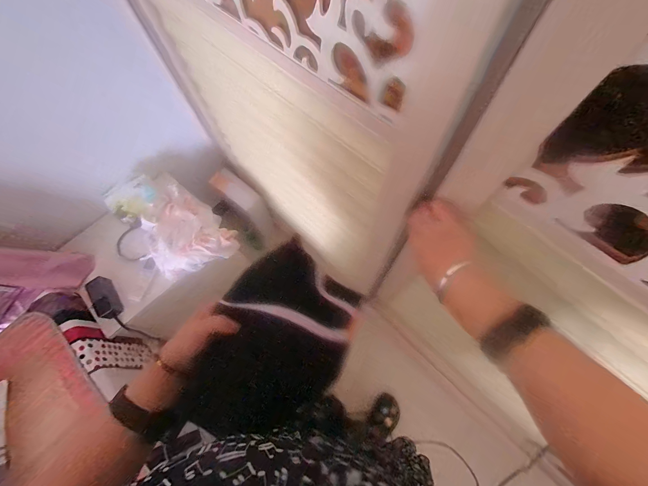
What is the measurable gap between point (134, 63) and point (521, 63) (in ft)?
3.04

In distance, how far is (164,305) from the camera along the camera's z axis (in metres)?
0.97

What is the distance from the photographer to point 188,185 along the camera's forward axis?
4.118 feet

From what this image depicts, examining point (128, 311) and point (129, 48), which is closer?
point (129, 48)

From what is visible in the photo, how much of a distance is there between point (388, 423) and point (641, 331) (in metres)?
0.99

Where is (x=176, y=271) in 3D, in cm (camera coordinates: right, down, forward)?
(-49.2, 9.6, 93.9)

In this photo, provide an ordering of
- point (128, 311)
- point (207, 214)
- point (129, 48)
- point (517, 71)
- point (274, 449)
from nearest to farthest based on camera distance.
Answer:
point (517, 71) < point (274, 449) < point (129, 48) < point (128, 311) < point (207, 214)

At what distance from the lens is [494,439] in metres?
0.85

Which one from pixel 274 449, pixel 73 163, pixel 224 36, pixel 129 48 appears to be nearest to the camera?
pixel 274 449

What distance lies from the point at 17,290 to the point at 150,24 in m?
0.84

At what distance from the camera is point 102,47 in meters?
0.62

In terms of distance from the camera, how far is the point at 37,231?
95.2 cm

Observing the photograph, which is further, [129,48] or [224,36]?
[129,48]

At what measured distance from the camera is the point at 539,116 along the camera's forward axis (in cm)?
21.4

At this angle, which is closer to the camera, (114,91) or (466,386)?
(114,91)

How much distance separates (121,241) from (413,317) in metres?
1.15

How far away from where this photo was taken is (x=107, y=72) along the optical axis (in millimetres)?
678

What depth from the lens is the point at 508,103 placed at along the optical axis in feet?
0.73

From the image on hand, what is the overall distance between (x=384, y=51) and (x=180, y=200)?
38.12 inches

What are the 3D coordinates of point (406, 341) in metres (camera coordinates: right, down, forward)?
(0.330, 0.394, 1.128)

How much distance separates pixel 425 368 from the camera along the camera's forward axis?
1.07 metres

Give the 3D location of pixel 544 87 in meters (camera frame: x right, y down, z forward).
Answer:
(0.154, -0.109, 0.196)

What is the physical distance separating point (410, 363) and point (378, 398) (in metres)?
0.20
